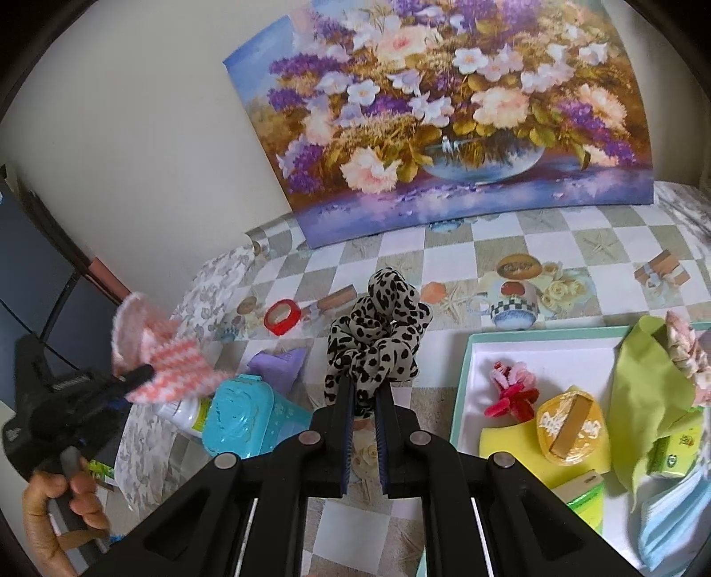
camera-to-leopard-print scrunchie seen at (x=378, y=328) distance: 14 centimetres.
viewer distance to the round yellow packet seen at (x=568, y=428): 12 centimetres.
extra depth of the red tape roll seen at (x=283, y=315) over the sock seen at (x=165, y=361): 16 centimetres.
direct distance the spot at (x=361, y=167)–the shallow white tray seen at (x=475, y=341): 28 centimetres.
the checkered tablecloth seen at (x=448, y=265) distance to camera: 31 centimetres.
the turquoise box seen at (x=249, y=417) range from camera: 20 centimetres.
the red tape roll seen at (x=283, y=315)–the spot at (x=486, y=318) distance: 27 centimetres.
